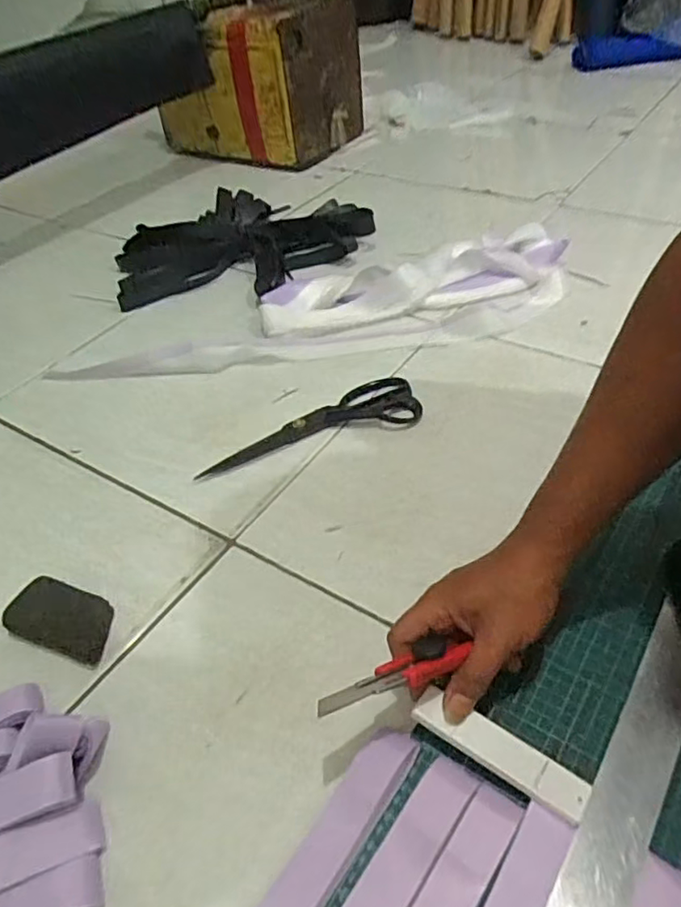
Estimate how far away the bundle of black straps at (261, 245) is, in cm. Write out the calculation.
Opposite edges: (116, 256), (376, 229)
Real size ~ 39.0 cm
Apparent size = sqrt((376 - 116)**2 + (256 - 229)**2) = 261 px
Focal length ~ 600 px
Distance = focal length * real size / apparent size = 600 * 39.0 / 261 = 89.7 cm
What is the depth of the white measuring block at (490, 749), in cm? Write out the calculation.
Opposite edges: (418, 701), (585, 807)
Real size ~ 12.7 cm
Apparent size = sqrt((585 - 418)**2 + (807 - 701)**2) = 198 px
Distance = focal length * real size / apparent size = 600 * 12.7 / 198 = 38.5 cm
